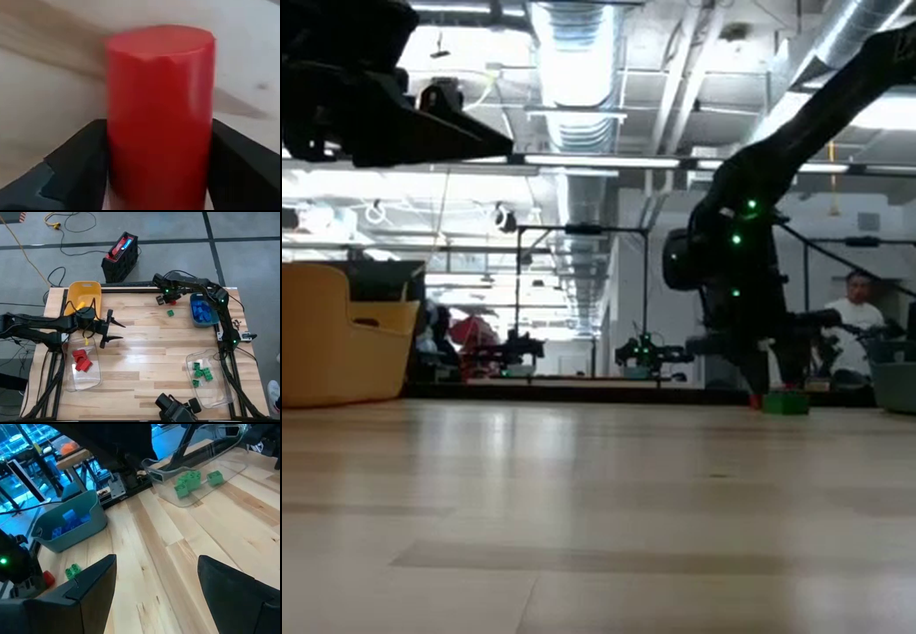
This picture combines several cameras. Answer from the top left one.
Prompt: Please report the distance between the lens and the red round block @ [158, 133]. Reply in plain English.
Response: 84 mm, roughly.

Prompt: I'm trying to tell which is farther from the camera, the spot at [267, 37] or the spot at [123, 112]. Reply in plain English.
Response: I think the spot at [267, 37].

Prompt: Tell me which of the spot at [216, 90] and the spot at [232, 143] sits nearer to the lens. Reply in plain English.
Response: The spot at [232, 143], it seems.

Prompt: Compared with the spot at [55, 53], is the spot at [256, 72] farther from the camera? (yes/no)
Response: yes

